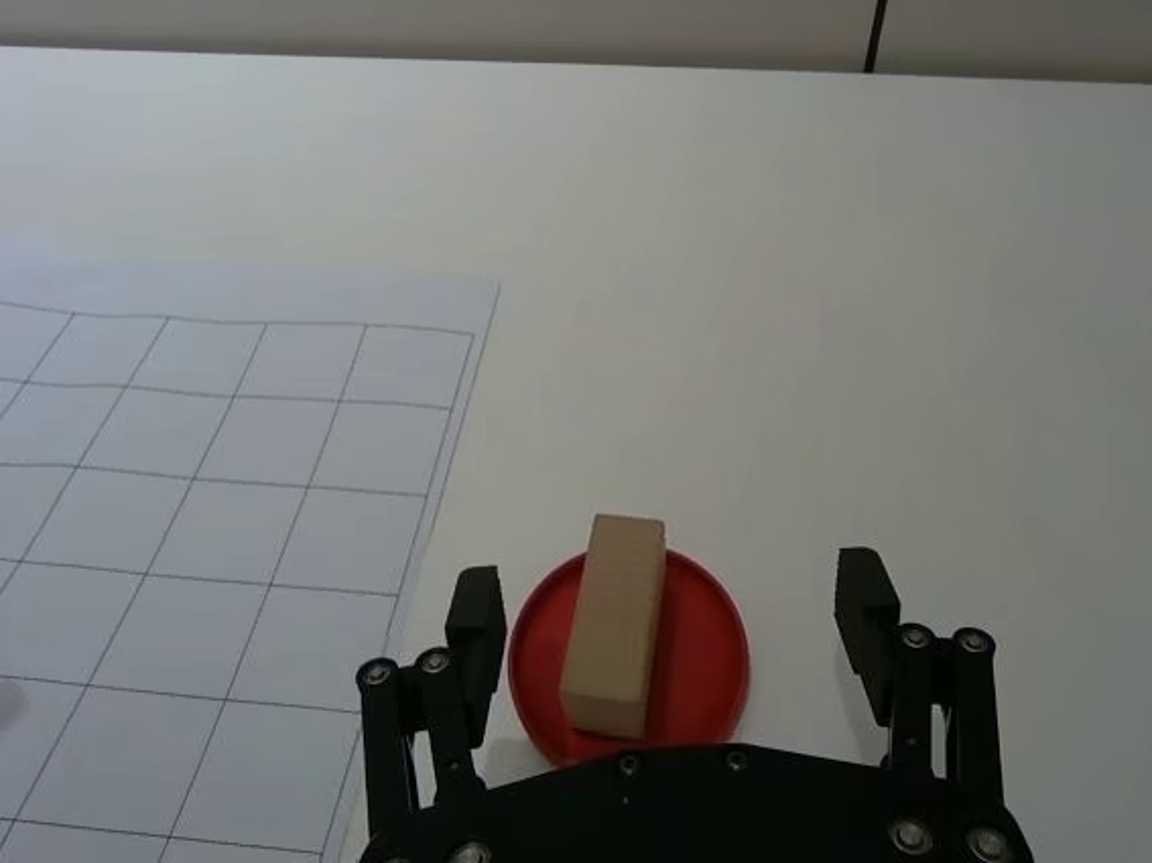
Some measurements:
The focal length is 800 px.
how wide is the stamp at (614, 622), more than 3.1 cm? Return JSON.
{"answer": false}
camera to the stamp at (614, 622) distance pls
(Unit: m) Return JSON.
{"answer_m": 0.196}
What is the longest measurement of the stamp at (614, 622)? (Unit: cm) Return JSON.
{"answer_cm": 5.4}
